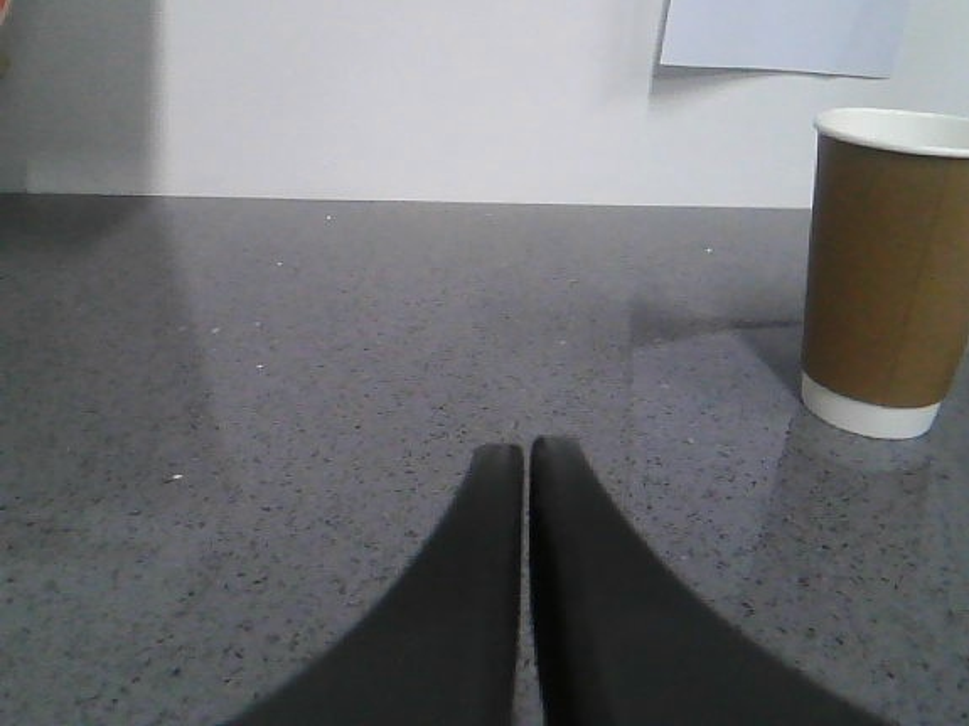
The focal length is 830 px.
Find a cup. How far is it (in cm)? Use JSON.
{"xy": [919, 191], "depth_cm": 31.6}
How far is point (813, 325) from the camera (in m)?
0.379
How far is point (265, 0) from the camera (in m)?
0.629
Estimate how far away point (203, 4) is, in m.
0.625
